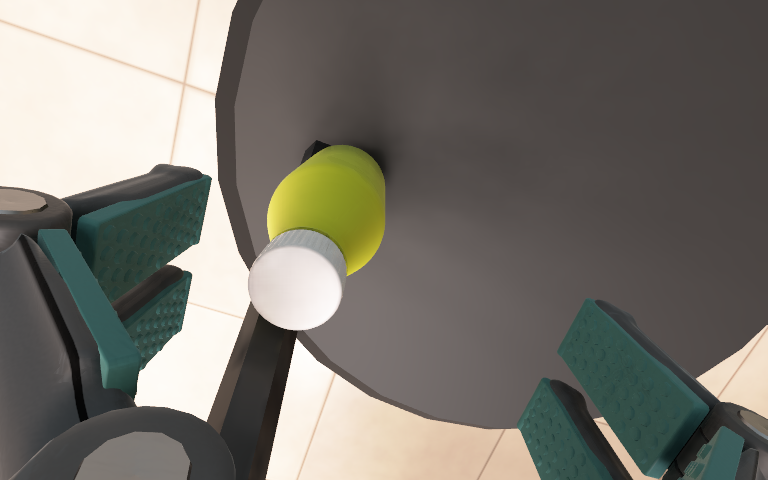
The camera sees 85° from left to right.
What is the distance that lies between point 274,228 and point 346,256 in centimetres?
3.2

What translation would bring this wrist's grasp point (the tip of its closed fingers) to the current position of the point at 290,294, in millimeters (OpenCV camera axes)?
(-28, -5, 2)

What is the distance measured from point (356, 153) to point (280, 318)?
0.136 meters

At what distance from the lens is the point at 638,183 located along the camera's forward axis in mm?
279

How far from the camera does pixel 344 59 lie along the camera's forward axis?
10.04 inches

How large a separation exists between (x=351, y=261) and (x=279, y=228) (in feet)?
0.098

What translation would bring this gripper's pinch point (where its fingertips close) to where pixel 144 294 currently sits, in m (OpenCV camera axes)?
(-0.059, -0.008, -0.022)

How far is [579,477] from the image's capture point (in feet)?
0.347

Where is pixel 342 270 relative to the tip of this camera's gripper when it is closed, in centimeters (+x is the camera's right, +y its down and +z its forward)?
(-1.2, -1.2, 0.6)

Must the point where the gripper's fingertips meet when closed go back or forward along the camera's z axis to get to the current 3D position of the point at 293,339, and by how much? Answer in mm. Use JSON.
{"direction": "forward", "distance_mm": 23}

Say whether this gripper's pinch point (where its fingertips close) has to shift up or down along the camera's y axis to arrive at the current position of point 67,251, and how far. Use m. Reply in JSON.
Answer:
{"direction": "up", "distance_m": 0.020}

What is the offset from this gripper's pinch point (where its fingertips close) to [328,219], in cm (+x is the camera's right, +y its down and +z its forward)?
(-1.9, -3.0, 2.8)

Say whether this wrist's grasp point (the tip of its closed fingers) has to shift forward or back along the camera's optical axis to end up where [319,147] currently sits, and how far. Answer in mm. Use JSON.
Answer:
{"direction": "forward", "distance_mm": 136}

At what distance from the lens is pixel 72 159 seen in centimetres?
59.2

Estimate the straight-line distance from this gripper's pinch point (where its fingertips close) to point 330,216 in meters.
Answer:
0.047

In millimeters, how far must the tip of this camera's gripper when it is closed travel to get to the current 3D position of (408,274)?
174

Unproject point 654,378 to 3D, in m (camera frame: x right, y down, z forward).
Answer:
(0.060, 0.031, 0.093)

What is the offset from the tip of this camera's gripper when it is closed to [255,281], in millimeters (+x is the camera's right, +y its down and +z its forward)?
(-38, -9, 0)

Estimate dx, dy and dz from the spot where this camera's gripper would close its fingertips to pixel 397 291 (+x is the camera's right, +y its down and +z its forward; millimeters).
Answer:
(11, 15, 177)

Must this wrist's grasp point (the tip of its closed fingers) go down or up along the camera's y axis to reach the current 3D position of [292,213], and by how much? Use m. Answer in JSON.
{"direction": "up", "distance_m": 0.032}
